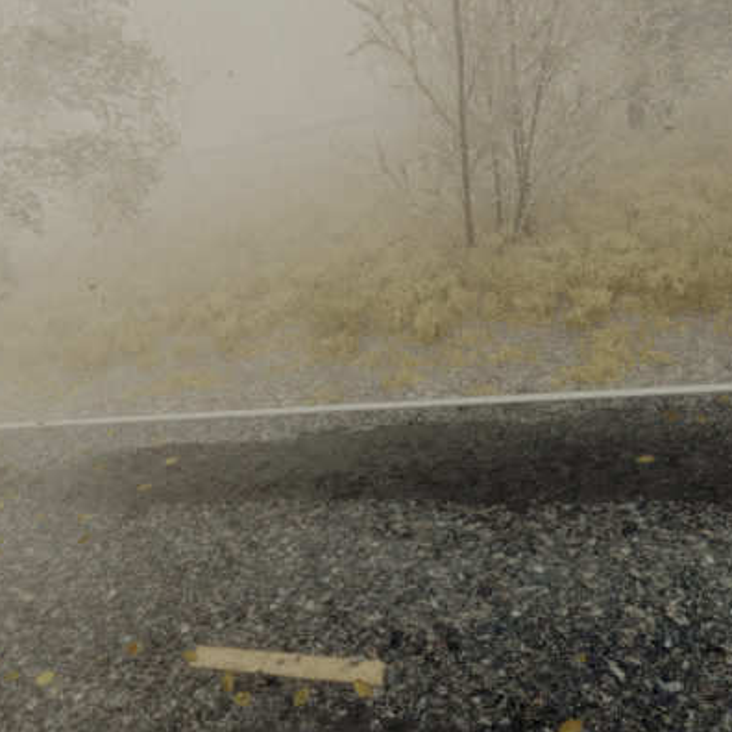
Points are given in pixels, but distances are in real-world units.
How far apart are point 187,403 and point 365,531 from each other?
14.5 ft

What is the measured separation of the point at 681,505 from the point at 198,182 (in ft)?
82.3

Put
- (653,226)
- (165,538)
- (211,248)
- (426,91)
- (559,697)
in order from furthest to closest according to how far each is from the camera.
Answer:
(211,248)
(653,226)
(426,91)
(165,538)
(559,697)

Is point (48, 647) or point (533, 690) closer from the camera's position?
point (533, 690)

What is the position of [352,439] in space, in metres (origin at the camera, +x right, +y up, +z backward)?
(-0.18, -0.84, -6.74)

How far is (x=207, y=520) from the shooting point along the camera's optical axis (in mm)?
5863

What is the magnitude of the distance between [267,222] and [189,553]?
43.8 feet

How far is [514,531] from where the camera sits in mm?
4968

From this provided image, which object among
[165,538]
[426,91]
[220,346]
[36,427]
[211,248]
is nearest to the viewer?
[165,538]

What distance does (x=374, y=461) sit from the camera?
20.5 feet

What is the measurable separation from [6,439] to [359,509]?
19.8ft

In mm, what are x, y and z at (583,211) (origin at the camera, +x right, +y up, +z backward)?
(4258, 3036, -11959)

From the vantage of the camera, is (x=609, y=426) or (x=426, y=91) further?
(x=426, y=91)

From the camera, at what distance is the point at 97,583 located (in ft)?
17.5

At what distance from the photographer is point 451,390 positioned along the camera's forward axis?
757 cm

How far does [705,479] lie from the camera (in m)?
5.12

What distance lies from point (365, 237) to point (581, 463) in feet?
28.2

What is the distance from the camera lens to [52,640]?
4.83 m

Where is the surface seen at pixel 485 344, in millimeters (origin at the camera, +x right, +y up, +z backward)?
(1672, 293, -8498)

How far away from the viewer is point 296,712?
12.8 ft

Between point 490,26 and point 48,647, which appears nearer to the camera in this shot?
point 48,647

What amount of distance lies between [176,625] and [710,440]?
5005 mm
